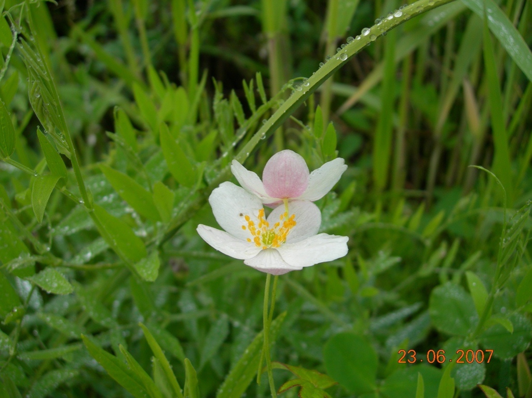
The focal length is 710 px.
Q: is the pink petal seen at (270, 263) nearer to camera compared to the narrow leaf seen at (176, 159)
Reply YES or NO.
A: YES
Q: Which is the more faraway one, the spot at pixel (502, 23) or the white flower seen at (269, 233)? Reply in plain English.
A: Of the spot at pixel (502, 23) and the white flower seen at (269, 233), the more distant from the viewpoint is the spot at pixel (502, 23).
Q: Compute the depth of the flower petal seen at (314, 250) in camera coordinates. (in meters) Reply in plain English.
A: The flower petal seen at (314, 250) sits 0.181 meters from the camera.
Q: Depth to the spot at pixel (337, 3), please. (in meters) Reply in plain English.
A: In camera coordinates, the spot at pixel (337, 3) has a depth of 0.298 meters.
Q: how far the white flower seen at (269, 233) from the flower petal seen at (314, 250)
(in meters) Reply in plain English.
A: As the crow flies, the white flower seen at (269, 233) to the flower petal seen at (314, 250) is 0.019 meters.
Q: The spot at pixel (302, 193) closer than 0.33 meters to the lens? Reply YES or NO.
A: YES
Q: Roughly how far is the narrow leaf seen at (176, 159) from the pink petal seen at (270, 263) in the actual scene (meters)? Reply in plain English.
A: The estimated distance from the pink petal seen at (270, 263) to the narrow leaf seen at (176, 159) is 0.052 meters.
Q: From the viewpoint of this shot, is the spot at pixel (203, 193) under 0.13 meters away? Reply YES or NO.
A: NO
